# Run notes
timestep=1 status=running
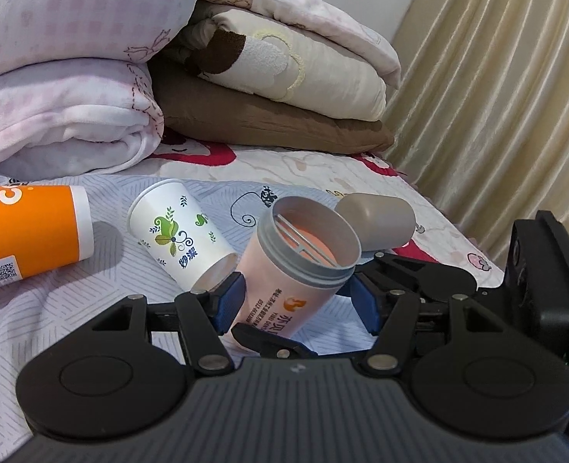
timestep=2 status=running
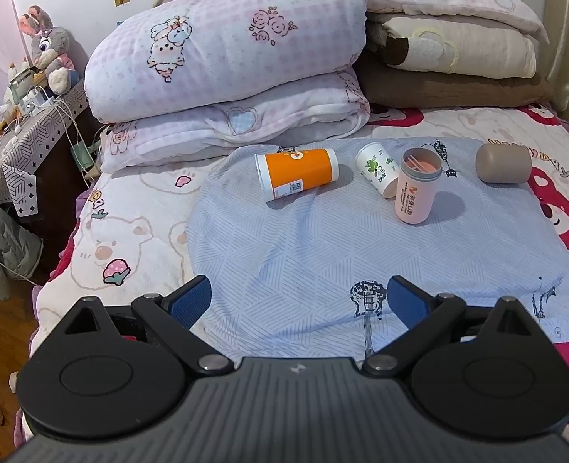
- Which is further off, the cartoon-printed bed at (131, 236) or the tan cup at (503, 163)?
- The more distant is the cartoon-printed bed.
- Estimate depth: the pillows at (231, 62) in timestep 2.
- I'd say 45.9 centimetres.
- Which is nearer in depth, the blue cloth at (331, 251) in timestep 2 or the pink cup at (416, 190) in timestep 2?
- the pink cup
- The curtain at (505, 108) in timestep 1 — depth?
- Depth: 70.5 centimetres.
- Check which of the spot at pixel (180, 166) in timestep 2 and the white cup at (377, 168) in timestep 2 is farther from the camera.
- The spot at pixel (180, 166) in timestep 2, by depth.
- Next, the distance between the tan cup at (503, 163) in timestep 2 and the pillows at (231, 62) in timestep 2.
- Roughly 53.4 centimetres in a straight line.
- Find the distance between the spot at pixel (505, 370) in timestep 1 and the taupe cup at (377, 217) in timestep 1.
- approx 30.0 centimetres
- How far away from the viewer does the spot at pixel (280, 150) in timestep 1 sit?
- Close to 59.2 centimetres.
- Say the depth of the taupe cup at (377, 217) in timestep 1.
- 33.7 centimetres, roughly.
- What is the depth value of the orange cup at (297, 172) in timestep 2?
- Depth: 45.9 centimetres.
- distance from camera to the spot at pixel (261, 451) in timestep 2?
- 3.9 centimetres or so.
